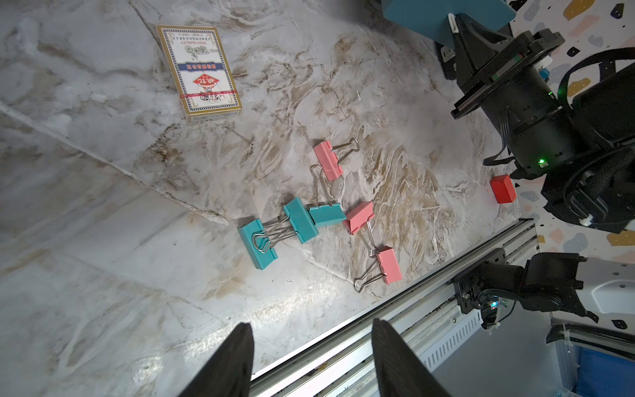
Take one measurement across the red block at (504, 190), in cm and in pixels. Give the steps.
True size ~ 6.4 cm
Opposite edges: (498, 176), (509, 202)
Size in the image = sqrt((509 - 498)**2 + (202 - 176)**2) = 28 px
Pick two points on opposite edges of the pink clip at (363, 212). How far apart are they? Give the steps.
True size ~ 5.2 cm
Opposite edges: (347, 227), (372, 204)
Size in the image = sqrt((372 - 347)**2 + (227 - 204)**2) = 34 px
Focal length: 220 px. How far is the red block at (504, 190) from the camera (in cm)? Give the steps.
Depth = focal length * true size / size in the image = 220 * 6.4 / 28 = 50.3 cm
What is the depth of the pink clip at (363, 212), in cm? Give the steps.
Depth = focal length * true size / size in the image = 220 * 5.2 / 34 = 33.6 cm
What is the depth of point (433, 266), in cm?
41.4
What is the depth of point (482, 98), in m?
0.27
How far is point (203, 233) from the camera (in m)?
0.24
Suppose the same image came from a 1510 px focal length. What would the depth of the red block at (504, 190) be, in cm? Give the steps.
Depth = focal length * true size / size in the image = 1510 * 6.4 / 28 = 345.1 cm
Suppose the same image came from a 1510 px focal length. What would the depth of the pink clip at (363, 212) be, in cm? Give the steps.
Depth = focal length * true size / size in the image = 1510 * 5.2 / 34 = 230.9 cm
